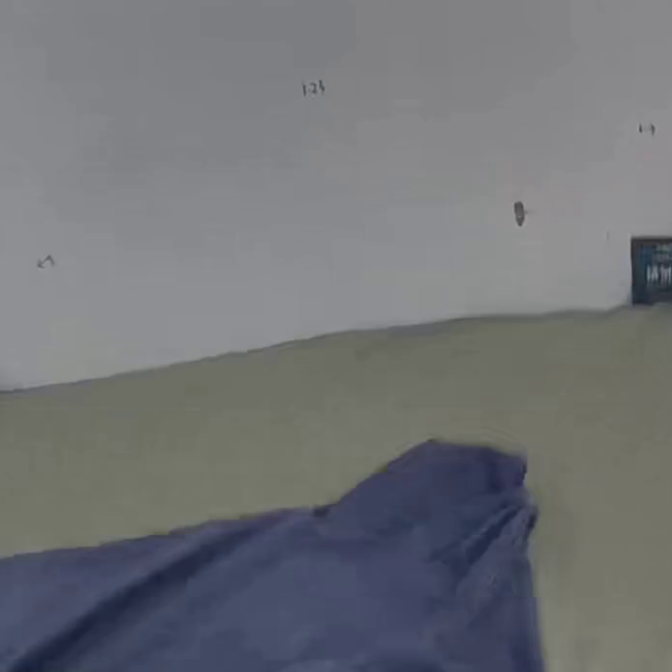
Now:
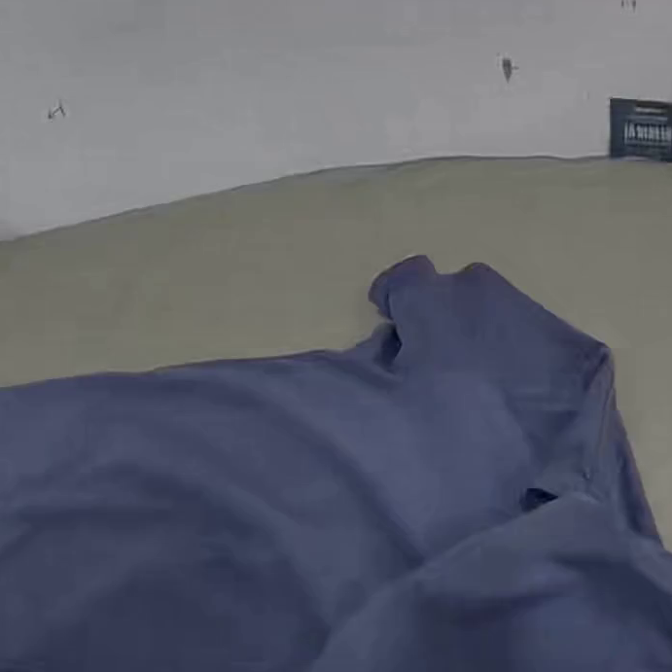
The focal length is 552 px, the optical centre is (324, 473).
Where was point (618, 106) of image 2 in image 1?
[639, 245]
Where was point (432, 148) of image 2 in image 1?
[441, 306]
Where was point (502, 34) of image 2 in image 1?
[513, 174]
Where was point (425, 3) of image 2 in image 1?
[429, 143]
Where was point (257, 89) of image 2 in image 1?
[252, 244]
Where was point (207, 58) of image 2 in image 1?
[199, 209]
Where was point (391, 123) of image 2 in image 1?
[396, 279]
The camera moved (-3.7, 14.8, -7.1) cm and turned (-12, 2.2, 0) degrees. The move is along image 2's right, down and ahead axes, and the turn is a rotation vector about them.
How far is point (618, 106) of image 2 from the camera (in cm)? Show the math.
Same point in image 1: (639, 245)
Lens distortion: too large to triangulate
Depth ~ 88.9 cm
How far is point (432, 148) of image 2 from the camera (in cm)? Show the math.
Same point in image 1: (441, 306)
Lens distortion: too large to triangulate
Depth ~ 101.2 cm
